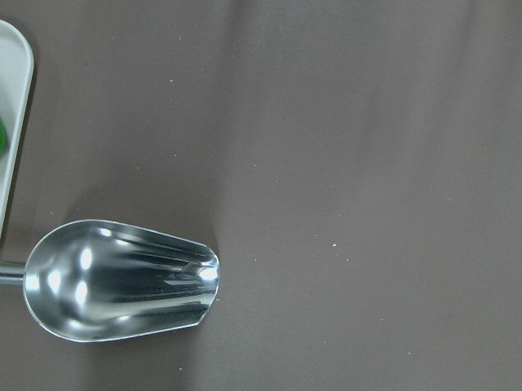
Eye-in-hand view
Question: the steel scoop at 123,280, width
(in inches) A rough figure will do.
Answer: 4 inches

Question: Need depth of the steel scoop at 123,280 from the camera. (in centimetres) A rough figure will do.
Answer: 31 centimetres

